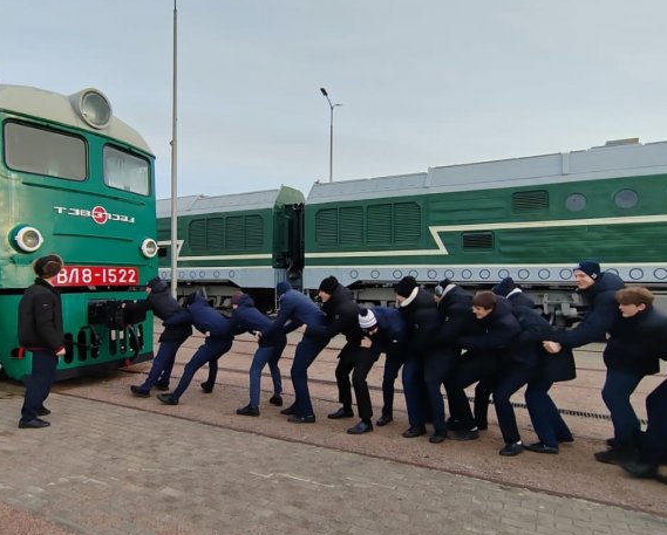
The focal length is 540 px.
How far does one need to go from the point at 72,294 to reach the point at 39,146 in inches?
73.0

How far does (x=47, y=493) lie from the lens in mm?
3850

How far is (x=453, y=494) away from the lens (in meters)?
3.90

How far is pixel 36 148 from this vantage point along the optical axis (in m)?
6.63

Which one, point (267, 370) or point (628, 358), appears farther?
point (267, 370)

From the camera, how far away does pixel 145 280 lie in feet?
26.4

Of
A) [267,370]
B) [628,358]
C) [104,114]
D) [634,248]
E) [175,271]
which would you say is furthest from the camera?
[175,271]

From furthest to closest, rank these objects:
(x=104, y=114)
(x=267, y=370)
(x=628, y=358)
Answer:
(x=267, y=370), (x=104, y=114), (x=628, y=358)

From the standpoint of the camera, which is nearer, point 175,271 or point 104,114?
point 104,114

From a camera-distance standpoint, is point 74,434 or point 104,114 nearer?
point 74,434

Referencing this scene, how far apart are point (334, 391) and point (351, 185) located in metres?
8.06

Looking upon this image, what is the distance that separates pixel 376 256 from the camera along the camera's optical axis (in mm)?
13538

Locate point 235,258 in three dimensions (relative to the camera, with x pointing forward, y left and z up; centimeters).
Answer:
(1657, 298, 31)

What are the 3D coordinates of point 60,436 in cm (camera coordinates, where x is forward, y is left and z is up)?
(518, 253, -156)

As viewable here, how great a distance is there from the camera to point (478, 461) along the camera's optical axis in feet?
15.1

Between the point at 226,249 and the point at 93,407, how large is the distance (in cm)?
1071

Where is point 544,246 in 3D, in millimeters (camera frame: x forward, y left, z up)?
(11369, -4466, 458)

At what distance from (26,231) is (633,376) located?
21.0 feet

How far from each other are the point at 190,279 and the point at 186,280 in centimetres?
23

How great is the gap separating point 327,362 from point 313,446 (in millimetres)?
4752

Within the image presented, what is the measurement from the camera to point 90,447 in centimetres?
484

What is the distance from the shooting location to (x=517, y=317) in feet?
16.2

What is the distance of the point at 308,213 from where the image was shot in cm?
1474
